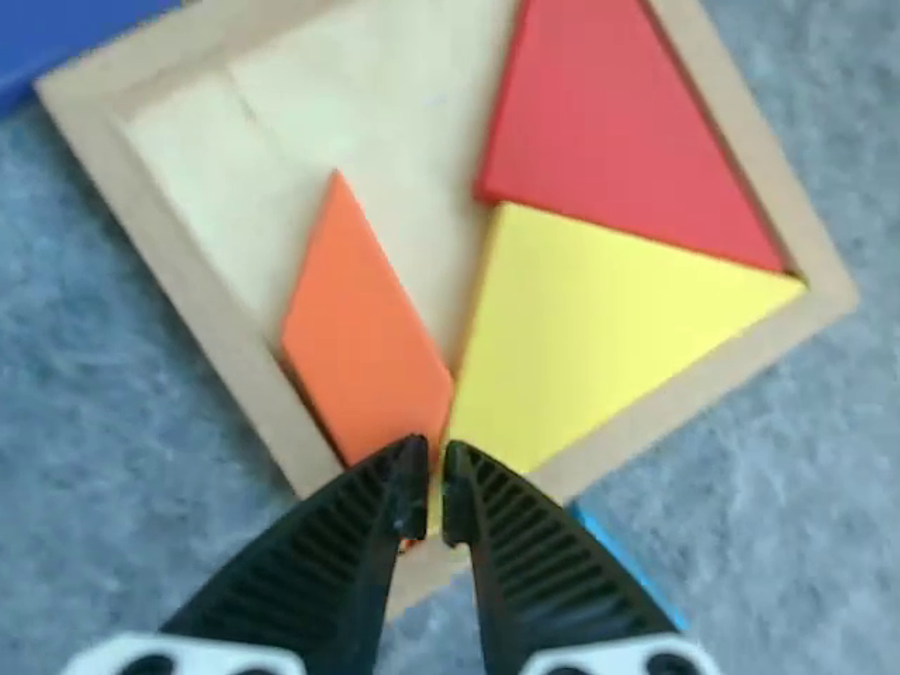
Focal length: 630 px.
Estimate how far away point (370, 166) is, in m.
0.121
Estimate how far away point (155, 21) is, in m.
0.109
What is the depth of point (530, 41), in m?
0.117
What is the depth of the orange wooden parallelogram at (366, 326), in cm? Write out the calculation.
True span: about 2.5 cm
Edge pixels: (288, 369), (410, 303)
Apparent span = sqrt((410 - 288)^2 + (369 - 303)^2) = 139 px
Depth = focal length * true span / apparent span = 630 * 2.5 / 139 = 11.3 cm
